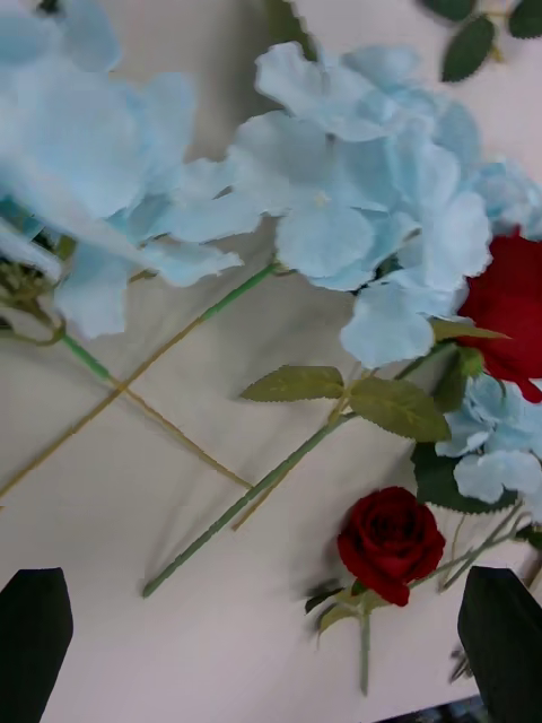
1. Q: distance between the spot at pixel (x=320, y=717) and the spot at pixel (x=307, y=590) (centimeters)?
About 21.3 centimeters, straight-line.
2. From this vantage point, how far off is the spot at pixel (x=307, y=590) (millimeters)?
Depth: 384 millimeters.
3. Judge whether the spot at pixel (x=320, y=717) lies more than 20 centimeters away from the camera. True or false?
True
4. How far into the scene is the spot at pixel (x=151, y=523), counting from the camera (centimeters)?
27.0 centimeters, roughly.
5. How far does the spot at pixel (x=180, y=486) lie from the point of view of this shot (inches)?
The camera is 10.7 inches from the spot at pixel (x=180, y=486).
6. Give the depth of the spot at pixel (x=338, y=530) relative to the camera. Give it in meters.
It's roughly 0.378 meters from the lens.
